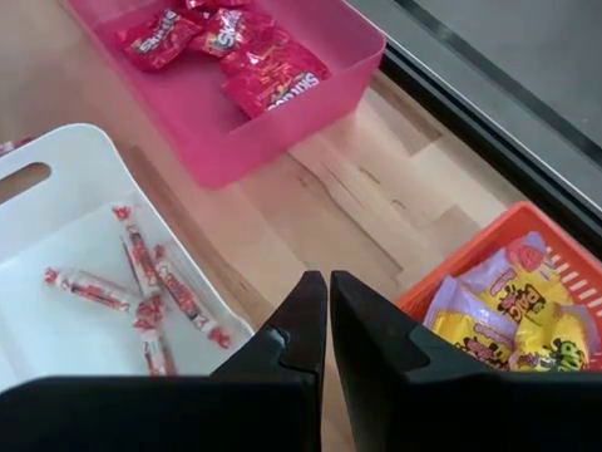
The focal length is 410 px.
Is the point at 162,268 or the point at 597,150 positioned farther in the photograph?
the point at 597,150

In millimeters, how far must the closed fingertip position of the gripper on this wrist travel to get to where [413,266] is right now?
209

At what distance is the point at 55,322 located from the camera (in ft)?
0.887

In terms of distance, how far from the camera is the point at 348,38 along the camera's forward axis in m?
0.353

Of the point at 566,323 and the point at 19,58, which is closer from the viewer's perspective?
the point at 566,323

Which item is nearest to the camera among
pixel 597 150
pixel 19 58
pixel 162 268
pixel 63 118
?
pixel 162 268

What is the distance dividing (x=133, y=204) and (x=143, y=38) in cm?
18.4

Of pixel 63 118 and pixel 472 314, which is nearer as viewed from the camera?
pixel 472 314

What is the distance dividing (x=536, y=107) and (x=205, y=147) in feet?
5.270

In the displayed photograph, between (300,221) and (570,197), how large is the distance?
21.2 centimetres

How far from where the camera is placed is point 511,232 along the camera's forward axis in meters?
0.271

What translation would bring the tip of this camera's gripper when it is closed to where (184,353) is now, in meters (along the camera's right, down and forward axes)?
(-0.085, 0.065, 0.155)

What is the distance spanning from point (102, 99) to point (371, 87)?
0.247 metres

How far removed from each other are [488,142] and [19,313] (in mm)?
375

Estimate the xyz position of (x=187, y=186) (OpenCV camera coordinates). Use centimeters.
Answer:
(-9.2, -3.2, 32.8)

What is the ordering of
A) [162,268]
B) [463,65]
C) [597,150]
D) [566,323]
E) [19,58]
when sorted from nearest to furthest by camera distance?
[566,323] → [162,268] → [19,58] → [597,150] → [463,65]

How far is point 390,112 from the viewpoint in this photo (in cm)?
37.0

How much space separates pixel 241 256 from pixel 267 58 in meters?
0.186

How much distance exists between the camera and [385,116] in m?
0.368

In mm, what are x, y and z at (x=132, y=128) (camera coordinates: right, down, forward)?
(-147, -84, 351)

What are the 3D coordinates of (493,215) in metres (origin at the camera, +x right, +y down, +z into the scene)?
(0.154, -0.009, 0.327)

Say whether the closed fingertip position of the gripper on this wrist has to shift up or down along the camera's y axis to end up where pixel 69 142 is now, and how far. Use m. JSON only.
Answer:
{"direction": "up", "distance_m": 0.070}

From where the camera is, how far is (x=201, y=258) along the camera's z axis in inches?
11.85

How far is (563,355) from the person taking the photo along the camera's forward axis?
0.221 meters

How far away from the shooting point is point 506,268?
27.0 centimetres

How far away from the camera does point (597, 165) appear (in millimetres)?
1405

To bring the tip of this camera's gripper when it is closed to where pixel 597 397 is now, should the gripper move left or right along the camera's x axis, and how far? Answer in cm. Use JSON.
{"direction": "right", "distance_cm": 1.7}
